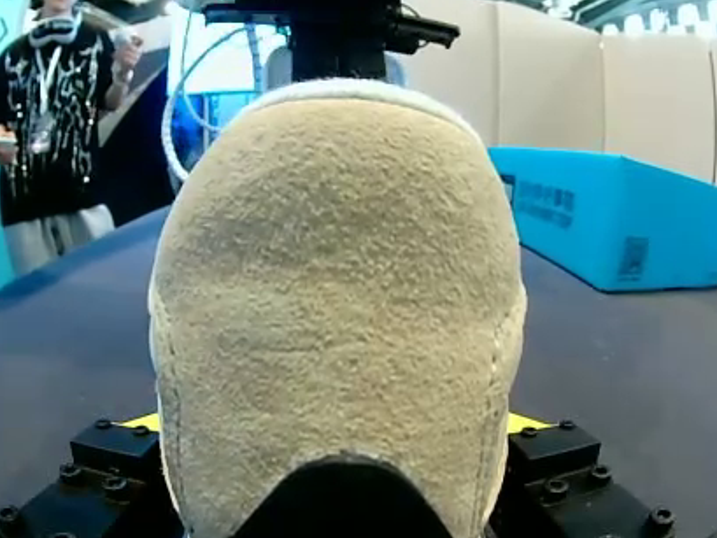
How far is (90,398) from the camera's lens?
145 millimetres

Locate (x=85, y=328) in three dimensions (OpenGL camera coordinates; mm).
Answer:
(-196, -43, -211)

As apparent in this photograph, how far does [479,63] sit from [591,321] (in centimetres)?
197.4

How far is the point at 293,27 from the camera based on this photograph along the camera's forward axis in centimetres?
15.7

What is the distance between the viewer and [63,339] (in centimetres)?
19.3

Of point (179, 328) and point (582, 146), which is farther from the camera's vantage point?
point (582, 146)

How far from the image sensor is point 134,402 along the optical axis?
0.150 metres

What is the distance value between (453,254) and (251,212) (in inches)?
1.36

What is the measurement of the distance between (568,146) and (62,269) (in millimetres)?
2391

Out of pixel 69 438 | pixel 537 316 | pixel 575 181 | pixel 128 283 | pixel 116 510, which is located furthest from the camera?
pixel 575 181

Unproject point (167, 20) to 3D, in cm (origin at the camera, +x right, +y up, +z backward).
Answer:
(-123.8, 166.4, -179.4)

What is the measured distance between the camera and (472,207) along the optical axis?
64 millimetres

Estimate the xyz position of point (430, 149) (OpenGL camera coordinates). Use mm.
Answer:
(13, 21, -61)

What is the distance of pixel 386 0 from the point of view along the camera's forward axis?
15.3cm

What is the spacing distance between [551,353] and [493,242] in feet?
0.636

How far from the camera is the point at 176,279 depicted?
6.1 centimetres

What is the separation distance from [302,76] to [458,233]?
0.459 ft

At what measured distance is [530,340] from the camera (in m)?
0.235

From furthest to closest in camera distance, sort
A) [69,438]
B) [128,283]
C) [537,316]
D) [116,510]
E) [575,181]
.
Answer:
[575,181] > [128,283] > [537,316] > [69,438] > [116,510]

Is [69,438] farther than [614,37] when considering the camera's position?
No

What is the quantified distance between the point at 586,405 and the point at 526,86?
2.163m

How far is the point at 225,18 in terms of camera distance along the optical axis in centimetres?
14.5
